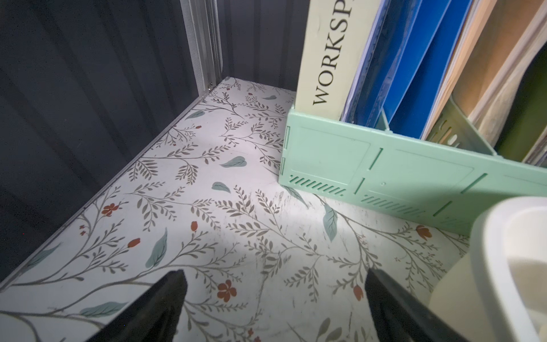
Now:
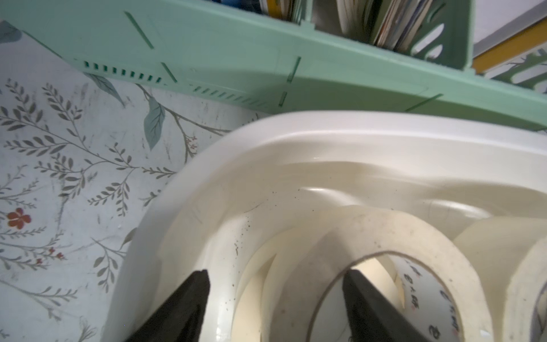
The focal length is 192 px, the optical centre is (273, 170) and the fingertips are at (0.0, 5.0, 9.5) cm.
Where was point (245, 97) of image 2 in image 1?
[407, 206]
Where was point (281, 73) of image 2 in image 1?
[460, 186]
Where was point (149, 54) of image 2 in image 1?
[360, 172]
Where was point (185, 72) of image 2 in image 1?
[373, 185]
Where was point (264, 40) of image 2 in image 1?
[465, 163]
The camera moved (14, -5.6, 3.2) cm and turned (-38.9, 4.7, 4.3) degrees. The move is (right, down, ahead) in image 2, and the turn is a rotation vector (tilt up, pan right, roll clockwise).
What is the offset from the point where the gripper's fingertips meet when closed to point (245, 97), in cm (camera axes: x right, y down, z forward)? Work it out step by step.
In image 1: (407, 206)
Lens distortion: small
Corrected for the turn = (407, 206) rotated by (38.9, -4.7, -4.3) degrees = (397, 57)
Disparity in x = 397 − 245 = 152 px
Pixels from centre = 397 − 273 = 124 px
Depth = (focal length × move right − pixels from centre × move ahead) ÷ disparity = (192 × 14 − 124 × 3.2) ÷ 152 = (2688 − 396.8) ÷ 152 = 2291.2 ÷ 152 = 15.1 cm
Right of the camera ≈ -2.2 cm
Down from the camera ≈ -5.4 cm
From the fingertips = (right, down, depth) − fingertips = (-2.2, -5.4, 15.1) − (0.0, 5.0, 9.5) = (-2.2, -10.4, 5.6) cm
Would closing now pinch that exact spot? no
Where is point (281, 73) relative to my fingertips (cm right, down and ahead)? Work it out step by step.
In image 1: (460, 186)
Lens distortion: small
Corrected for the turn = (460, 186) rotated by (38.9, -4.7, -4.3) degrees = (464, 27)
Disparity in x = 464 − 281 = 183 px
Pixels from centre = 464 − 273 = 191 px
Depth = (focal length × move right − pixels from centre × move ahead) ÷ disparity = (192 × 14 − 191 × 3.2) ÷ 183 = (2688 − 611.2) ÷ 183 = 2076.8 ÷ 183 = 11.3 cm
Right of the camera ≈ 0.5 cm
Down from the camera ≈ -5.4 cm
From the fingertips = (right, down, depth) − fingertips = (0.5, -5.4, 11.3) − (0.0, 5.0, 9.5) = (0.5, -10.4, 1.8) cm
Would closing now pinch that exact spot? no
